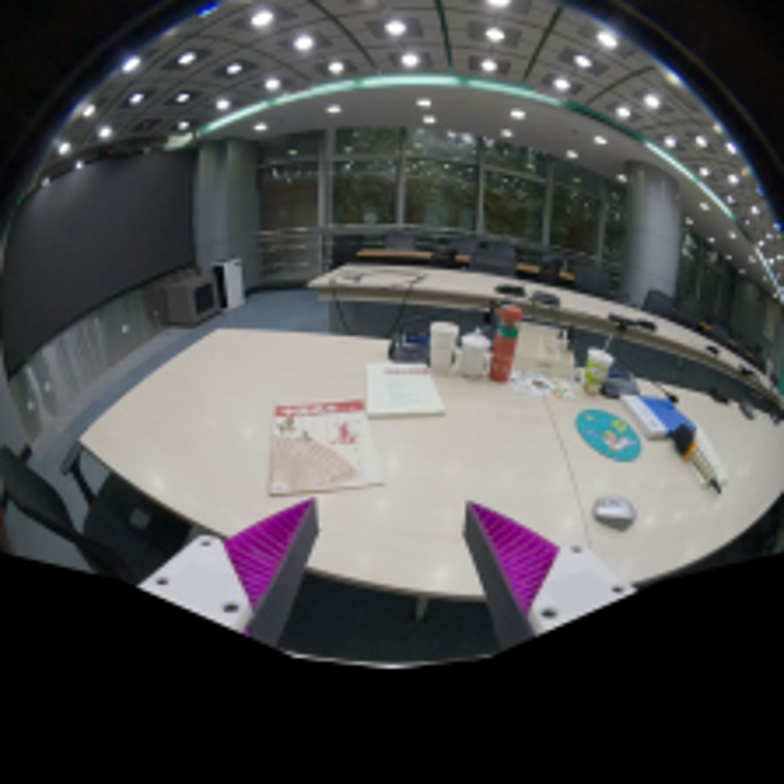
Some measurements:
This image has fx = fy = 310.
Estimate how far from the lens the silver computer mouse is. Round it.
approximately 0.41 m
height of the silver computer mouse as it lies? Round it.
approximately 0.03 m
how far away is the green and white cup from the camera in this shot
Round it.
approximately 0.75 m
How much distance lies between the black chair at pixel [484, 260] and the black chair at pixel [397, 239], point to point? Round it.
approximately 2.09 m
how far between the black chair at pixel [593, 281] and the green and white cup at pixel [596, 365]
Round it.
approximately 3.16 m
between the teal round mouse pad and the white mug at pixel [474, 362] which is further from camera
the white mug
